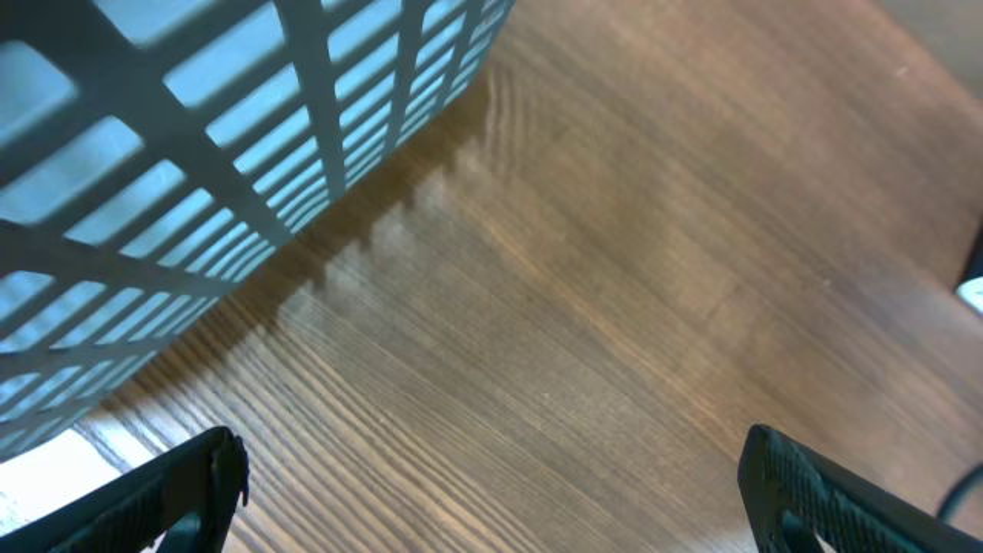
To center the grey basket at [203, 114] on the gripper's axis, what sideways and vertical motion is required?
Left: 6.1 centimeters, up: 5.7 centimeters.

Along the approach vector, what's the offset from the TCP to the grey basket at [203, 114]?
3.9 centimeters.

